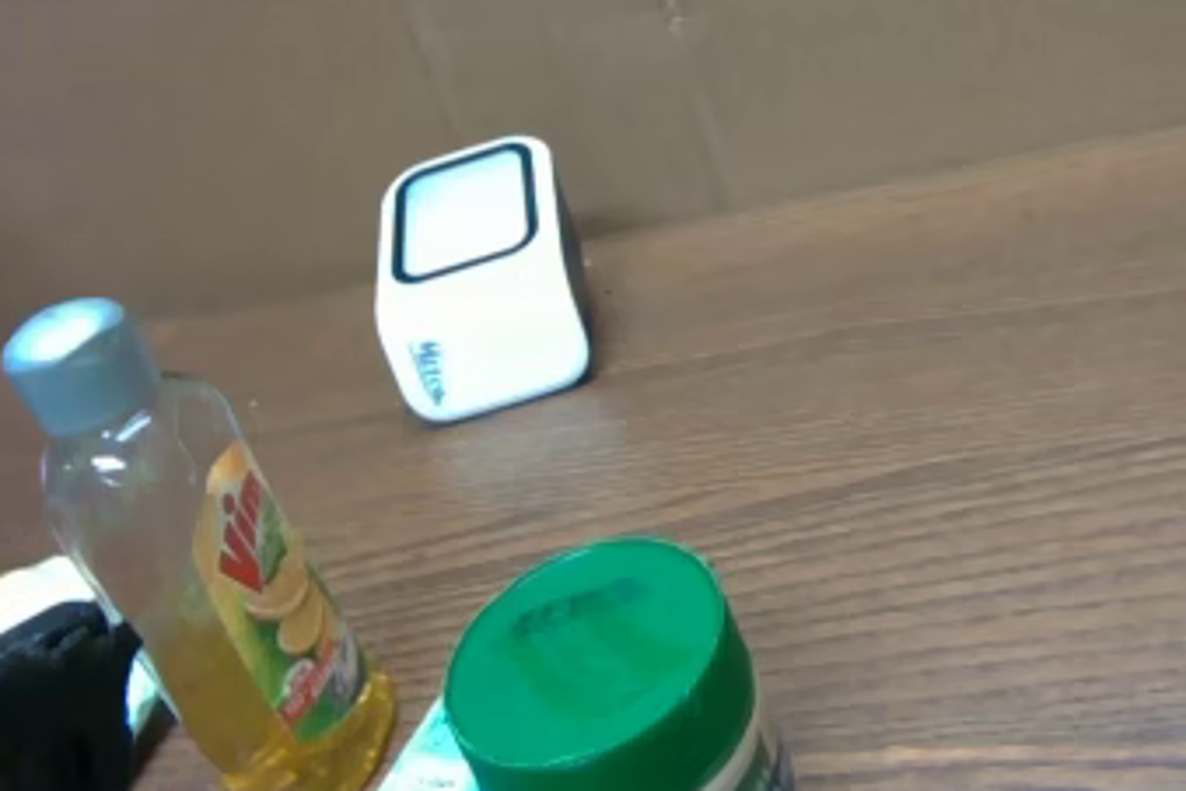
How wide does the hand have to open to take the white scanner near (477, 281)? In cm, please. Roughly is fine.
9
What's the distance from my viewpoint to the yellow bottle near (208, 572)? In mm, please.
305
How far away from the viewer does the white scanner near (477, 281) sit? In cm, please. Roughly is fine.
51
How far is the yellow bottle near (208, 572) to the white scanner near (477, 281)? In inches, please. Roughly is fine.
9
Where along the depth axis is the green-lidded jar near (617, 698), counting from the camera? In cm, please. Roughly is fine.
23
